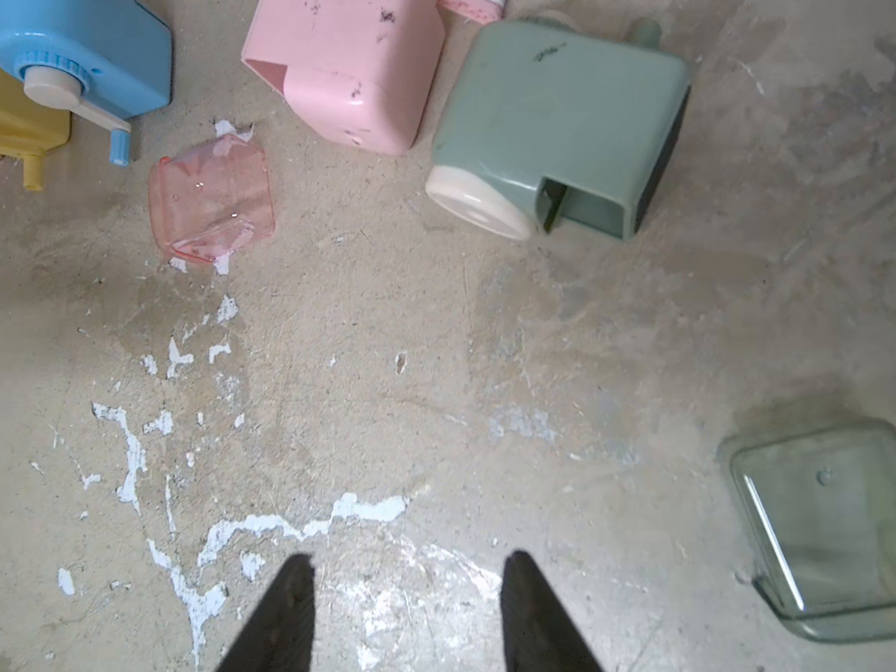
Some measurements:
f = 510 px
Which direction and how far sideways to align the fingertips with the green sharpener at 558,125? Give it in cm.
=> About 5.2 centimetres right.
How far forward must the end effector still travel before its fingertips draw level with the green sharpener at 558,125? Give it in cm.
=> It's 11.7 centimetres.
